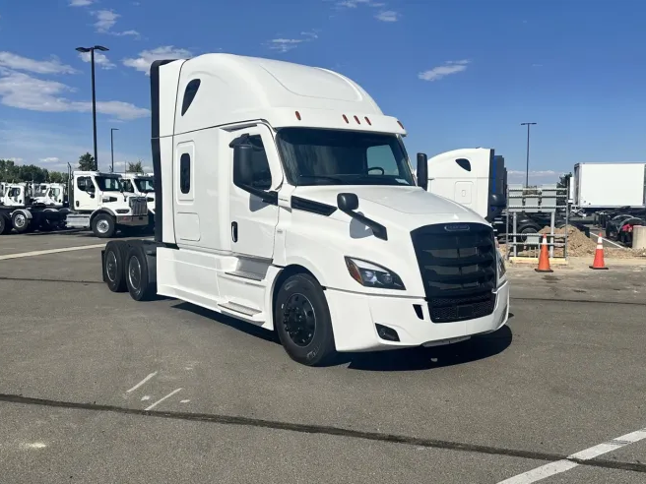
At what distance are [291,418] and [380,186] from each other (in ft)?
9.32

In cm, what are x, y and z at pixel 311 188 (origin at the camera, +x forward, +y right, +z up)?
(607, -11, 53)

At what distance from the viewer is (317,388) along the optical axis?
5317 millimetres

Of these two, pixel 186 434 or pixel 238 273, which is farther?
pixel 238 273

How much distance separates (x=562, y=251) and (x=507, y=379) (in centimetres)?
1262

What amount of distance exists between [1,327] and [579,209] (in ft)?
105

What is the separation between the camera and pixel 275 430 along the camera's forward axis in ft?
14.4

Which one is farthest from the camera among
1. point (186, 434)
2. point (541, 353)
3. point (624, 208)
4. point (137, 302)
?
point (624, 208)

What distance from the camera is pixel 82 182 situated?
24548mm

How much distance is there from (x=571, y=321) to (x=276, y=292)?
4.26 m

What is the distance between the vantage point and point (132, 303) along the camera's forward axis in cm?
923

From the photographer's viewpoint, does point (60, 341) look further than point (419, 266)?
Yes

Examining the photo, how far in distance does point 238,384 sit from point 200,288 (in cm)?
241

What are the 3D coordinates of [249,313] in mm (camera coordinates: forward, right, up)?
(6553, -782, -759)

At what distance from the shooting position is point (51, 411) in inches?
185

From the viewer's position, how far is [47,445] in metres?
4.08

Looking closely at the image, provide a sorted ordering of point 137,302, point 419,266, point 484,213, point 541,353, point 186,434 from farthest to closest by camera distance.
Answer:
point 484,213 > point 137,302 > point 541,353 > point 419,266 > point 186,434

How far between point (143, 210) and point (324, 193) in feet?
60.4

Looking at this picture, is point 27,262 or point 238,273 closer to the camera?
point 238,273

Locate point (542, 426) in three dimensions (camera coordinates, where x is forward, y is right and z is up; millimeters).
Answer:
(4478, 1572, -1326)

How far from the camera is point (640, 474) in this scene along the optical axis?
12.2ft

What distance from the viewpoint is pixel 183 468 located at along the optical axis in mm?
3757

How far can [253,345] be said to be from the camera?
6.70m
